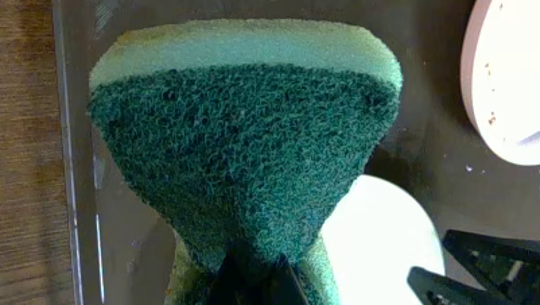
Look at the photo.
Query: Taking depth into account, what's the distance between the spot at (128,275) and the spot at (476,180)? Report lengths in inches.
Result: 10.2 inches
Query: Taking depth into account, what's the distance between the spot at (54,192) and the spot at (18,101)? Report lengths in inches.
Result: 1.9 inches
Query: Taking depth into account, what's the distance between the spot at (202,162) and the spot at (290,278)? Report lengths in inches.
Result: 1.0 inches
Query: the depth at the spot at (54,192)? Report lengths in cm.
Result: 22.2 centimetres
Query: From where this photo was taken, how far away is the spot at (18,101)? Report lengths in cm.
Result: 20.1 centimetres
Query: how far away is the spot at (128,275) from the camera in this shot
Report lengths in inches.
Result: 9.9 inches
